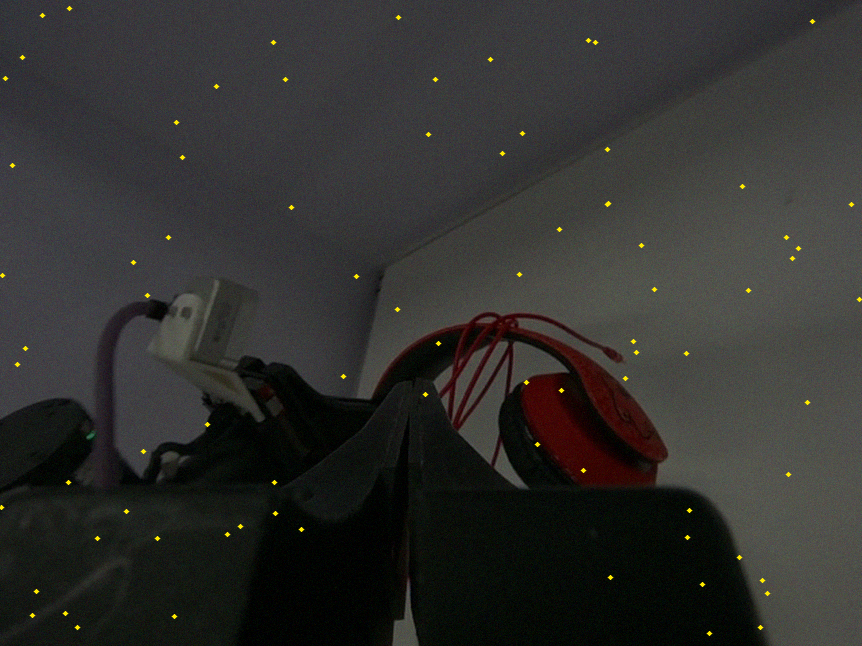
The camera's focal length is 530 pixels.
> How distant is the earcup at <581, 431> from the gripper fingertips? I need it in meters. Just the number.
0.130
